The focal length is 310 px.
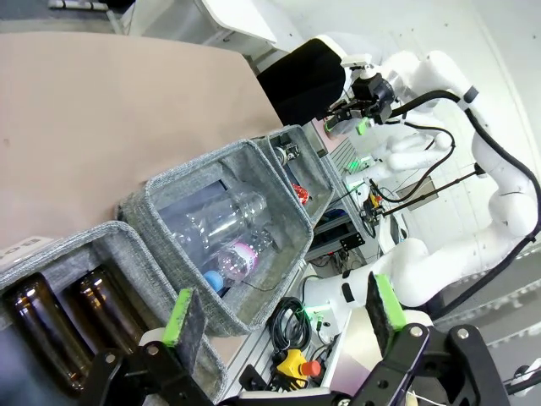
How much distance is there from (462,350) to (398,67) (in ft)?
2.52

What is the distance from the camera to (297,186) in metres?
0.85

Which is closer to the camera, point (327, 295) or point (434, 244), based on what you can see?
point (327, 295)

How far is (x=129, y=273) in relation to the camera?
0.991 feet

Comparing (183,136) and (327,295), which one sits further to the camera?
(327,295)

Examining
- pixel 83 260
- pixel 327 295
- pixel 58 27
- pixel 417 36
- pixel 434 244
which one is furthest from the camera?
pixel 434 244

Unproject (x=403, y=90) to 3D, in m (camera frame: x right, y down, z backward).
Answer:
(0.339, -0.299, -0.692)

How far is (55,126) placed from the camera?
12.79 inches

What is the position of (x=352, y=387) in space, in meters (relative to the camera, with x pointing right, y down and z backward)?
(0.251, 0.549, -0.801)

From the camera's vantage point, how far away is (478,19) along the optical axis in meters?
2.18

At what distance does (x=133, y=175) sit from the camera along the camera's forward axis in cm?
41.8

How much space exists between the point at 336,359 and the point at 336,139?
5.290ft

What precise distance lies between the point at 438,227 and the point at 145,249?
346.5cm

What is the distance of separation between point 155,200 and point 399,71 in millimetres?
647

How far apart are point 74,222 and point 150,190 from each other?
104 millimetres

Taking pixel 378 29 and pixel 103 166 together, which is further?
pixel 378 29

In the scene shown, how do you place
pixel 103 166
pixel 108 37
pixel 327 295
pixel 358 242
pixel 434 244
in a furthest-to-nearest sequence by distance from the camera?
pixel 434 244, pixel 358 242, pixel 327 295, pixel 108 37, pixel 103 166

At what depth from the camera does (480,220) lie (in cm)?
287.6

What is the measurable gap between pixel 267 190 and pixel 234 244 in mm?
143

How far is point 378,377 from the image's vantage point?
0.256ft

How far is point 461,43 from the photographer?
7.784 feet

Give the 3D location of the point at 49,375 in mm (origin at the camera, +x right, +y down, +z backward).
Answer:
(-202, 153, -196)

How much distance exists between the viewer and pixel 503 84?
233.5 cm
